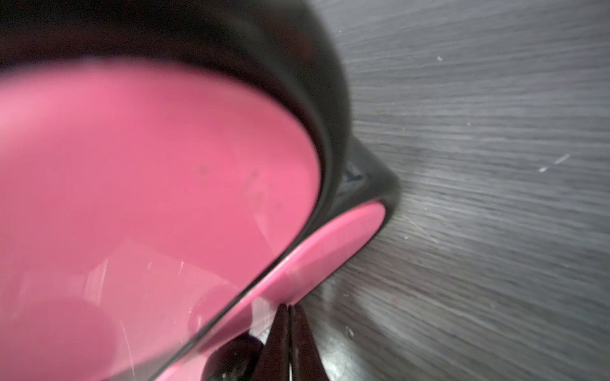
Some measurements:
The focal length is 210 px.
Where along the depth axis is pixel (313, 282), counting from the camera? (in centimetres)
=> 9.5 centimetres
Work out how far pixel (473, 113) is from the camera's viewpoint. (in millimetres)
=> 90 millimetres
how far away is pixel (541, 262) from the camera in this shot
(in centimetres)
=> 7.2 centimetres
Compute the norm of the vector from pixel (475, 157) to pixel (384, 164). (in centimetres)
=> 3.5 centimetres
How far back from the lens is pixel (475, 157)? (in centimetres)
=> 8.7 centimetres
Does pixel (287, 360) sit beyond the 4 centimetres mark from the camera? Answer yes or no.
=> yes
